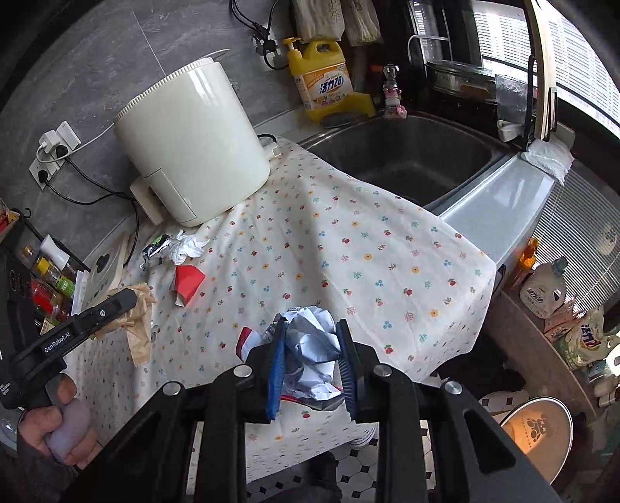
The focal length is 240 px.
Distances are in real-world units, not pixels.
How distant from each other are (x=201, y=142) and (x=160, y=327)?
27.1 cm

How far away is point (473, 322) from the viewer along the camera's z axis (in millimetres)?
235

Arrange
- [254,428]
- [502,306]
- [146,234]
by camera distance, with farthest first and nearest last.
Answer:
[502,306] → [146,234] → [254,428]

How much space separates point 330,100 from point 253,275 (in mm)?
490

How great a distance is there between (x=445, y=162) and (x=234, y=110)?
0.448m

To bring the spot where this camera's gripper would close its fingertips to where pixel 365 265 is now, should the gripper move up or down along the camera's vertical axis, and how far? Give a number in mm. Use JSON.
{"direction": "up", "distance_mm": 37}

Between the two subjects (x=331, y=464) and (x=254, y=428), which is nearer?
(x=254, y=428)

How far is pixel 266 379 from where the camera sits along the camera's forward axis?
7.6 centimetres

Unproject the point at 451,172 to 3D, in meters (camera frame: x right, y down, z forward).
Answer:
(0.320, -0.210, 0.438)

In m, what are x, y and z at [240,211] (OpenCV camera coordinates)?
(-0.115, -0.090, 0.377)

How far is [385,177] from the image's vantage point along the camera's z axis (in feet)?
1.830

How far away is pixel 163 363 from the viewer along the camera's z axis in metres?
0.244

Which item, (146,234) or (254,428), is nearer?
(254,428)

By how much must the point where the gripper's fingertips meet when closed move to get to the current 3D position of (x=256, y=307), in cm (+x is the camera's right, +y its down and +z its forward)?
(-5.9, 1.0, 12.5)

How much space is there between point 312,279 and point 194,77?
0.321 metres

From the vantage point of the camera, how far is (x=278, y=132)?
0.551 meters

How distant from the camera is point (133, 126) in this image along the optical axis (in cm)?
22.7

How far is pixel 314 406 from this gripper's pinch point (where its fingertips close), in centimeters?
4.6

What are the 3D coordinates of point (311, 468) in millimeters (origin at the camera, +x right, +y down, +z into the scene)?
(7, 888, 756)

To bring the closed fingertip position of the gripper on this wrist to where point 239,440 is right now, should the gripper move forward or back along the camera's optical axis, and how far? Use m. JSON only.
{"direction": "back", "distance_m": 0.083}

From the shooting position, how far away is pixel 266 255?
299mm

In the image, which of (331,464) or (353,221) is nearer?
(353,221)

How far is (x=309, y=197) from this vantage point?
1.022ft

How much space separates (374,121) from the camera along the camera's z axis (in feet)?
1.583

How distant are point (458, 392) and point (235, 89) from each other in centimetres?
64.4

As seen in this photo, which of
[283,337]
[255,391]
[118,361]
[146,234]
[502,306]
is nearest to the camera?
[255,391]

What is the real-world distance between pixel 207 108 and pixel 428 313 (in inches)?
14.63
